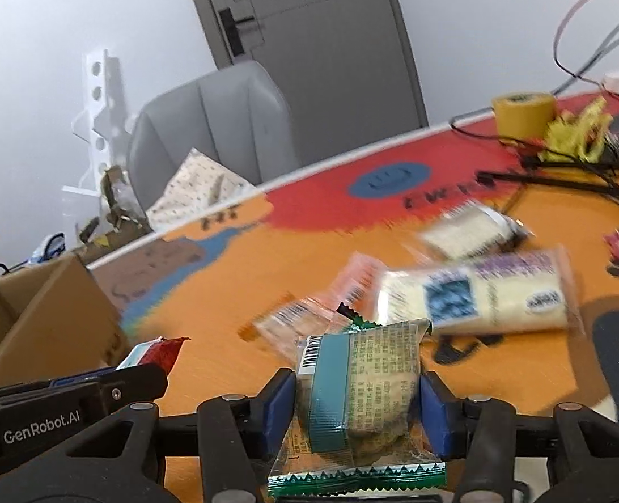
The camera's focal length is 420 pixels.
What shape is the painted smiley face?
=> It is roughly oval.
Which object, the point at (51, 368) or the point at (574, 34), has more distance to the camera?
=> the point at (574, 34)
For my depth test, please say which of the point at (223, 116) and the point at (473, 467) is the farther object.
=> the point at (223, 116)
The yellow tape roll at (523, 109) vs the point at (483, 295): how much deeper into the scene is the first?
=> approx. 19.4 cm
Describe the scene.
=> A black gripper with blue pads holds a clear-wrapped packet over a brightly painted table. More plastic-wrapped packets lie behind it, with a cardboard box on the left and cables and other clutter on the right. A chair and a closed door are in the background.
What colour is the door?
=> Grey
